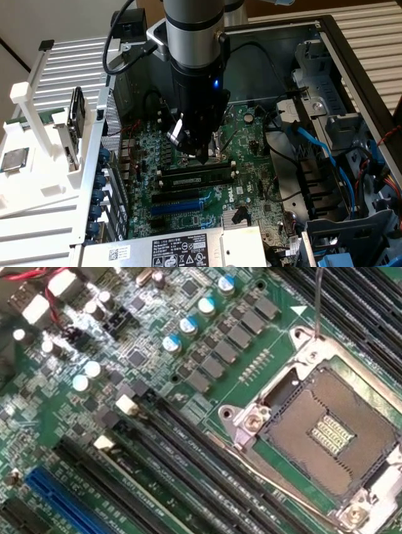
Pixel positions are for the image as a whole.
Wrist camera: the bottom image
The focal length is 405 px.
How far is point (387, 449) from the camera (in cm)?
20.8
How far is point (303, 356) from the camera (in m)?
0.21
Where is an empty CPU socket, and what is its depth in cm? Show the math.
Pixel: (336, 430)
Edges: (298, 471), (377, 379)
Span in pixels = √((377 - 298)² + (471 - 379)²) = 121 px
Actual span ≈ 6.4 cm
Distance from the camera = focal length × actual span / span in pixels = 405 × 6.4 / 121 = 21.4 cm
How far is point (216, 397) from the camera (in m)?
0.21
